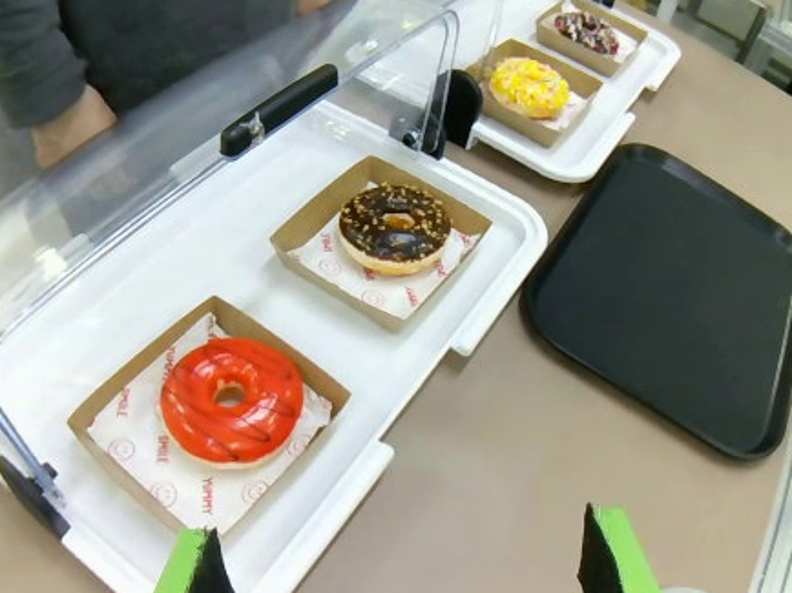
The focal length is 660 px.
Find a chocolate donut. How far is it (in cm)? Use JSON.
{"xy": [393, 225], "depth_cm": 54.6}
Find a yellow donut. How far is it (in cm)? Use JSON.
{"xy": [526, 86], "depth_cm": 68.5}
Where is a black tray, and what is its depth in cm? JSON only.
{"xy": [668, 287], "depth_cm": 59.0}
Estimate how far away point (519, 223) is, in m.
0.580
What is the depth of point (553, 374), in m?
0.513
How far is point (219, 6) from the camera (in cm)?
60.5
